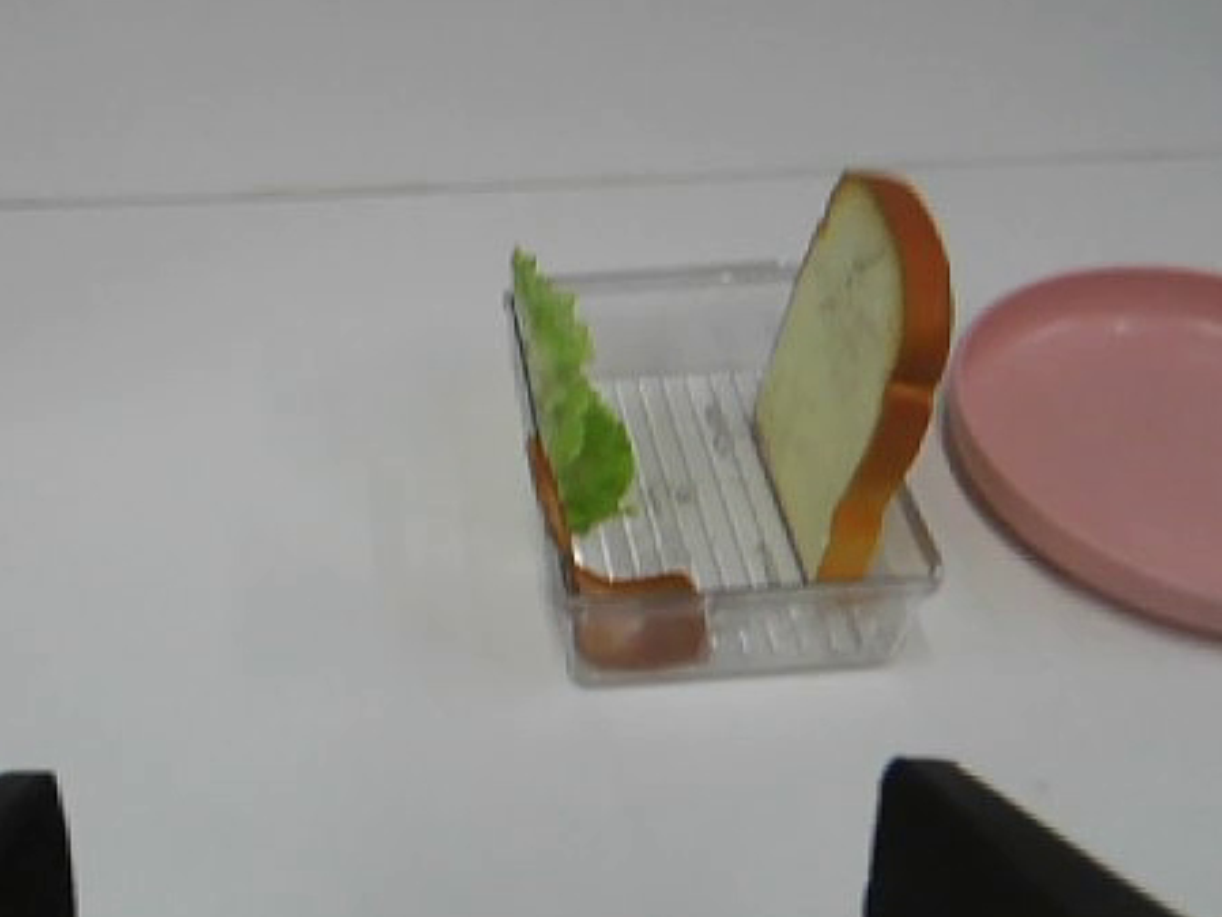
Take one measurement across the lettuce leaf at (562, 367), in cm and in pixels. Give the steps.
Actual size ≈ 11.1 cm
Opposite edges: (527, 253), (609, 516)
Size in pixels = sqrt((609 - 527)^2 + (516 - 253)^2) = 275 px
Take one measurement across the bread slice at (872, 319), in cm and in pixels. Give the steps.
Actual size ≈ 14.2 cm
Opposite edges: (798, 551), (913, 191)
Size in pixels = sqrt((913 - 798)^2 + (551 - 191)^2) = 378 px
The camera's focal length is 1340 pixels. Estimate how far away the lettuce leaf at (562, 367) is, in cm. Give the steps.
Depth = focal length * actual size / size in pixels = 1340 * 11.1 / 275 = 54.1 cm
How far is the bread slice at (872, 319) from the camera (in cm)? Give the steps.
Depth = focal length * actual size / size in pixels = 1340 * 14.2 / 378 = 50.3 cm
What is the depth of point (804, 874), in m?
0.436
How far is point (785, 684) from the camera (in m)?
0.491
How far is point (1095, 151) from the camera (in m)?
0.757
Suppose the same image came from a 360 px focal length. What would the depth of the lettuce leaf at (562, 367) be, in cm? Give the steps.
Depth = focal length * actual size / size in pixels = 360 * 11.1 / 275 = 14.5 cm
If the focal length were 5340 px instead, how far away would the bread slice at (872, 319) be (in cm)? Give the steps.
Depth = focal length * actual size / size in pixels = 5340 * 14.2 / 378 = 200.6 cm
